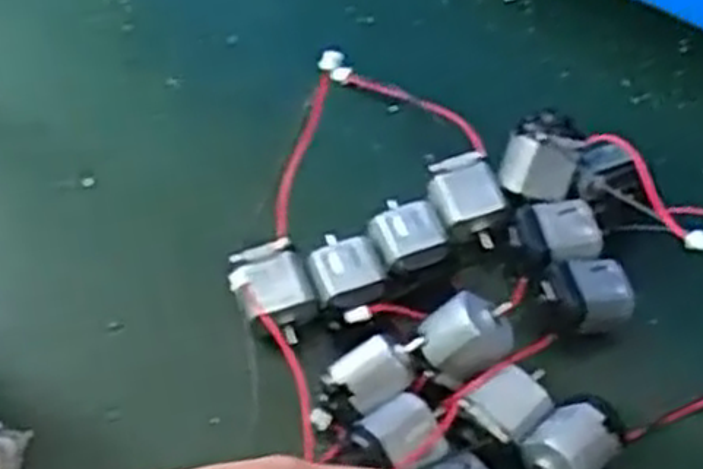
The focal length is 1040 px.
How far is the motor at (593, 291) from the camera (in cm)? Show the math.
Opposite edges: (540, 297), (636, 297)
Real size: about 2.6 cm
Size in pixels = 636 - 540 = 96 px
Distance = focal length * real size / size in pixels = 1040 * 2.6 / 96 = 28.2 cm
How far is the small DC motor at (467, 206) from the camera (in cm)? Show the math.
Opposite edges: (466, 152), (466, 241)
Real size: about 2.5 cm
Size in pixels = 241 - 152 = 89 px
Distance = focal length * real size / size in pixels = 1040 * 2.5 / 89 = 29.2 cm
